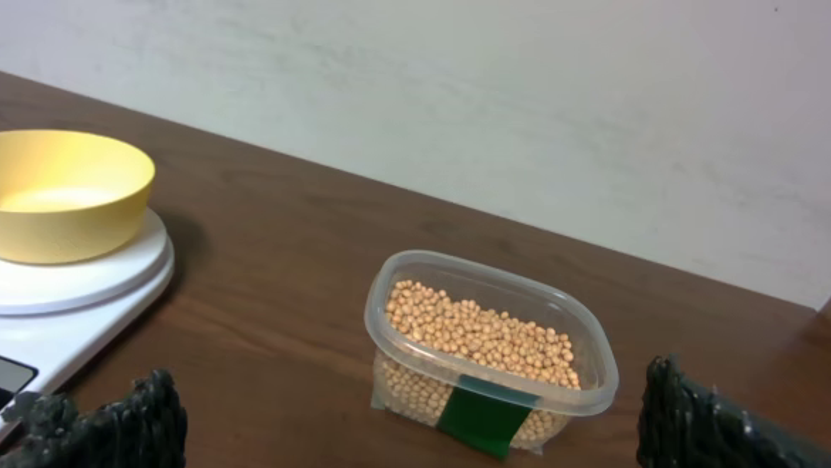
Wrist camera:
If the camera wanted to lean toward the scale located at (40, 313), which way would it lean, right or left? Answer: Left.
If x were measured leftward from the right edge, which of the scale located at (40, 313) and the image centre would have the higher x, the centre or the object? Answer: The object.
